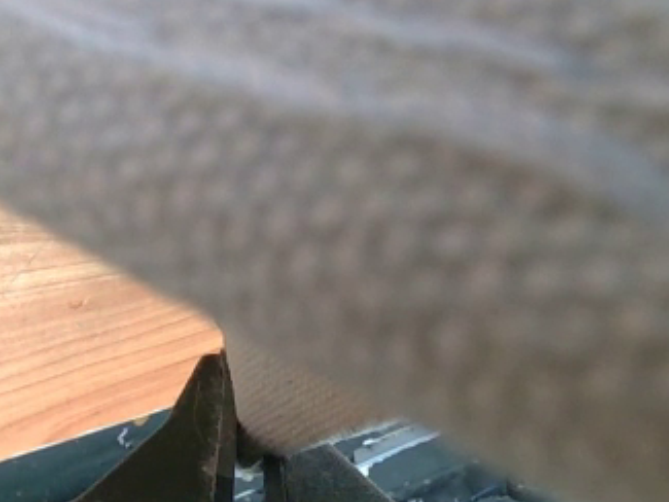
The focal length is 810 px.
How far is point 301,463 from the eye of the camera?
3.84 inches

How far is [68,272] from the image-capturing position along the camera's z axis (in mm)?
235

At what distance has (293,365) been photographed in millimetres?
105

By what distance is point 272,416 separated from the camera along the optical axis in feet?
0.354

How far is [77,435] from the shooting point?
248 mm

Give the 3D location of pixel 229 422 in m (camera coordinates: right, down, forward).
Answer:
(-0.015, 0.024, 0.112)

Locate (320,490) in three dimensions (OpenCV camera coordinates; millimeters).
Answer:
(-2, 26, 87)

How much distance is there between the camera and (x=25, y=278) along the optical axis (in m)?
0.227

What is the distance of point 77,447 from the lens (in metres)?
0.254

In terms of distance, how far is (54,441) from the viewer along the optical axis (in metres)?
0.243

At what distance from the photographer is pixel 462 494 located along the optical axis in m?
0.392
